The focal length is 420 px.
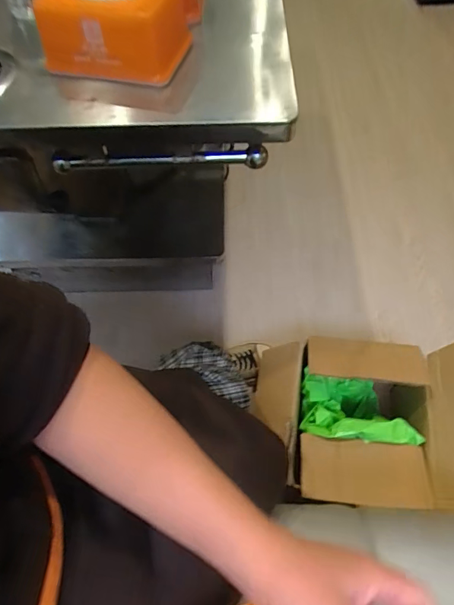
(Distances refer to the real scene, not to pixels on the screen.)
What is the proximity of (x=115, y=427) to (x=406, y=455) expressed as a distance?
0.59 metres

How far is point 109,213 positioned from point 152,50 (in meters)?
0.64

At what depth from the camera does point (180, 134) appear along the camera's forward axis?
1.514ft

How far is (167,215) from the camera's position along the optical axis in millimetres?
1005

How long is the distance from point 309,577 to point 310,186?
1047mm

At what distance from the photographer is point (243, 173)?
4.055 ft

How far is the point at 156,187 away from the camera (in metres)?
1.03

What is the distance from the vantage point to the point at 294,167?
1149 millimetres

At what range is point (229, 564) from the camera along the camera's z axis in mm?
284

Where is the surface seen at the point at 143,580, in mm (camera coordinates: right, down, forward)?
(-76, 251, 377)

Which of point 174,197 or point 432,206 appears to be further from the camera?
point 432,206

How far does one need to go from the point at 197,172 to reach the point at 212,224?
0.712 ft

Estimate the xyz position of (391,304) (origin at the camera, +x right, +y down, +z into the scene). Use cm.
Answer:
(45.8, 0.5, 117.9)

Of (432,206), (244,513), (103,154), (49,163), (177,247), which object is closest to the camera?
(244,513)

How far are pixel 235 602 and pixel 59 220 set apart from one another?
0.91m

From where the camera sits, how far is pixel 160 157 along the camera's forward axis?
1.721ft

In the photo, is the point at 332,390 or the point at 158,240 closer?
the point at 332,390

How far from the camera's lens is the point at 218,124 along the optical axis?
44.7 cm

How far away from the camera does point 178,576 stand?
0.38m

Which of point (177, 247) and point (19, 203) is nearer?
point (19, 203)

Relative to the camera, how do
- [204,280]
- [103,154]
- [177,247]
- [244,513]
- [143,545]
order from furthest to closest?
1. [204,280]
2. [177,247]
3. [103,154]
4. [143,545]
5. [244,513]

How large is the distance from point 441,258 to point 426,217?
0.13 metres

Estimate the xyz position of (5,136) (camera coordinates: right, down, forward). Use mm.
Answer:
(-245, -183, 452)
